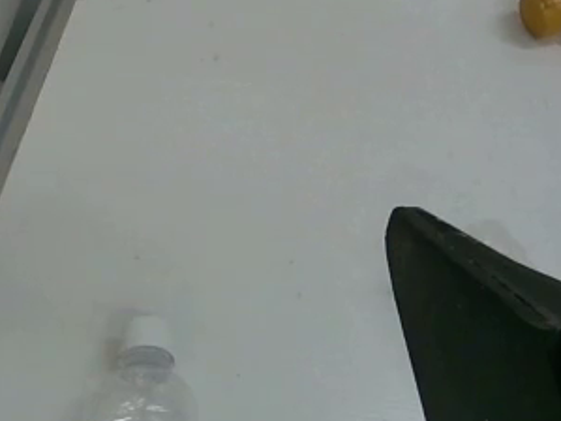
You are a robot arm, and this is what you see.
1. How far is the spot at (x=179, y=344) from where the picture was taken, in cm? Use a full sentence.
In this image, the depth of the spot at (x=179, y=344) is roughly 44.2 cm.
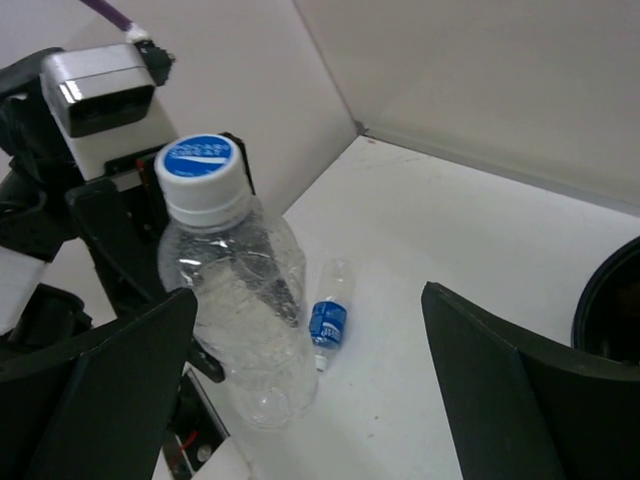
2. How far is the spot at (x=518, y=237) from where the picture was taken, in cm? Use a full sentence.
In this image, the depth of the spot at (x=518, y=237) is roughly 66.8 cm.
